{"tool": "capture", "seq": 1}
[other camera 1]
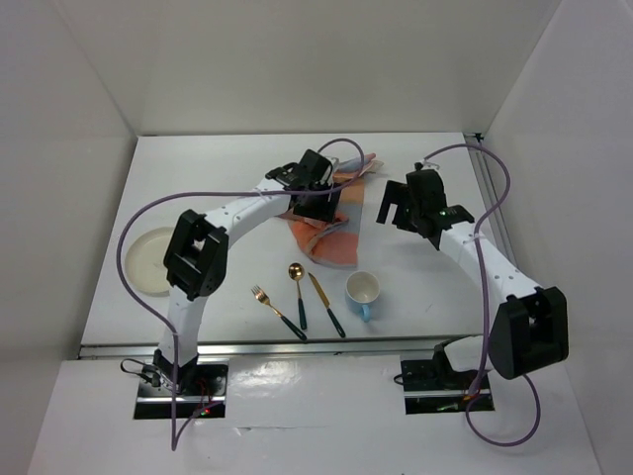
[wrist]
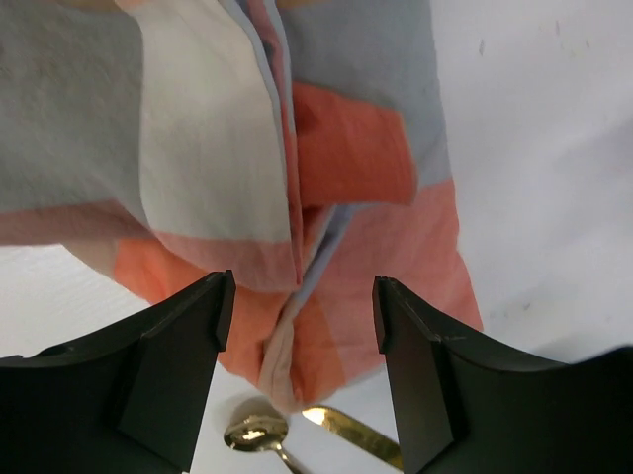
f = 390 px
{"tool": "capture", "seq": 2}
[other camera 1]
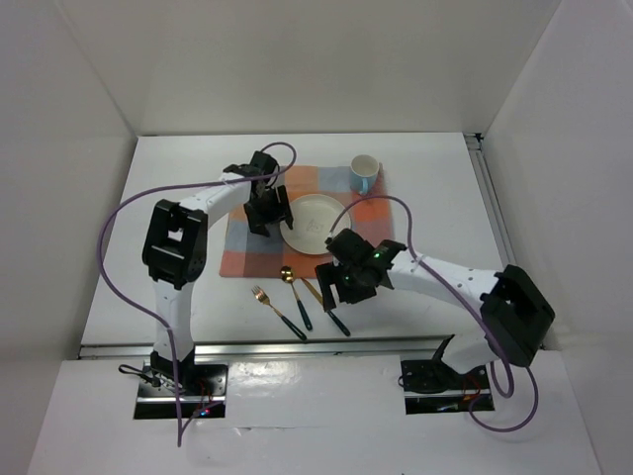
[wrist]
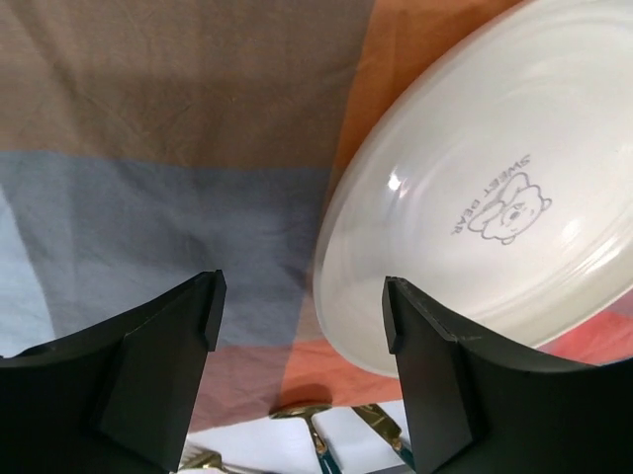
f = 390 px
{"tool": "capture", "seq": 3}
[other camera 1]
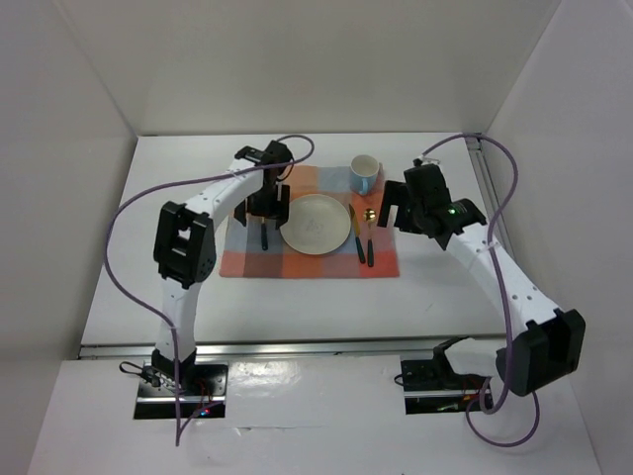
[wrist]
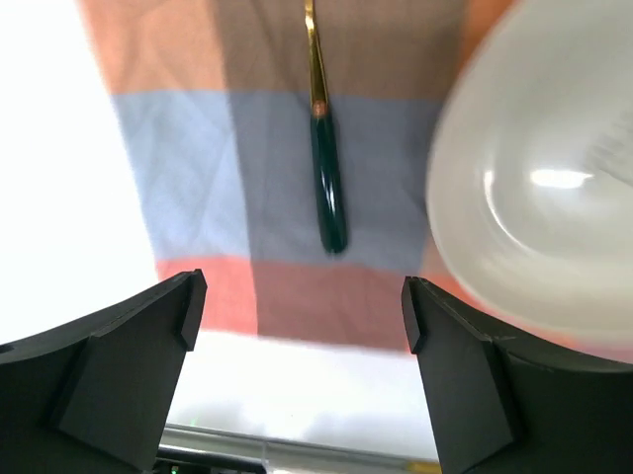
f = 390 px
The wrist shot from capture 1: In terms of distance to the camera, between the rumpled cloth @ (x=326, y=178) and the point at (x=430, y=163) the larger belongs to the point at (x=430, y=163).
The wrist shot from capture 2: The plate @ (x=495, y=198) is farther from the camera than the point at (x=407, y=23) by 2 inches.
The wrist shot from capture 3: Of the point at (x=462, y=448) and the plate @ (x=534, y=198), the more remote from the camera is the plate @ (x=534, y=198).
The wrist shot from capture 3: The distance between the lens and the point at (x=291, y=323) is 11 inches.
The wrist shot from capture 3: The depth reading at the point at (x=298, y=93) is 7 inches.
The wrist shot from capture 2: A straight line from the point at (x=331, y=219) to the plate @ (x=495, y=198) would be 3 inches long.
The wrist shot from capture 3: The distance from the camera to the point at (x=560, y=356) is 3 inches.
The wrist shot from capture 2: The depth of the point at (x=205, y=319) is 5 inches.
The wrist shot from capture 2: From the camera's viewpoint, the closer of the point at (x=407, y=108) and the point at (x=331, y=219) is the point at (x=407, y=108).
